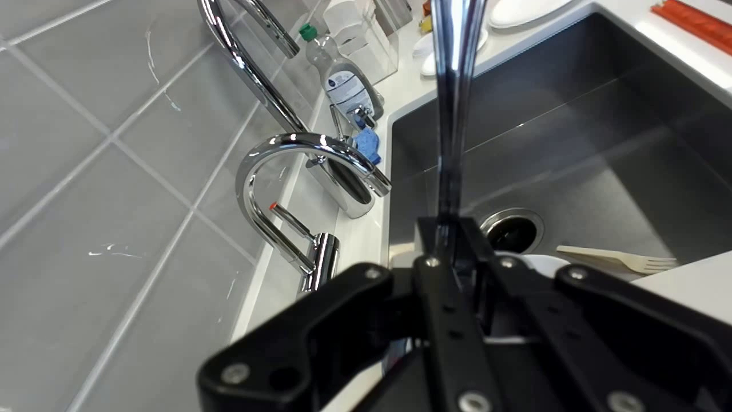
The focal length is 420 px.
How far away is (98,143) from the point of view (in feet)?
1.272

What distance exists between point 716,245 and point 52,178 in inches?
26.91

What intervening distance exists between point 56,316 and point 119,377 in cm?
6.6

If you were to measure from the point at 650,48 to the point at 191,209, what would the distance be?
0.620 m

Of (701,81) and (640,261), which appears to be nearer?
(701,81)

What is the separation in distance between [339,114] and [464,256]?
71.9cm

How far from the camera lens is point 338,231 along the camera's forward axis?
655mm

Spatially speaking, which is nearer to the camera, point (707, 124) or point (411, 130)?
point (707, 124)

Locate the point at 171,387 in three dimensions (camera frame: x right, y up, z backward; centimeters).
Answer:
(-16.8, -15.3, -35.8)

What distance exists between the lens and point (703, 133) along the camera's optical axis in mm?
534

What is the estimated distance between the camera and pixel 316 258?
18.95 inches

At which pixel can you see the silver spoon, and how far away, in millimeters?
[455,85], 136 millimeters

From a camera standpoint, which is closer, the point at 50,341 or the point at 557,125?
the point at 50,341

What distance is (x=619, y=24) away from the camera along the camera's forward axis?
2.092ft

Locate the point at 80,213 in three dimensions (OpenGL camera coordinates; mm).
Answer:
(-240, -5, -350)

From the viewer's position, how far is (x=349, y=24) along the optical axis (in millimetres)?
927

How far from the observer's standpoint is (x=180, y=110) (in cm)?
49.5

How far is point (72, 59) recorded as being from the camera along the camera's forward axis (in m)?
0.398
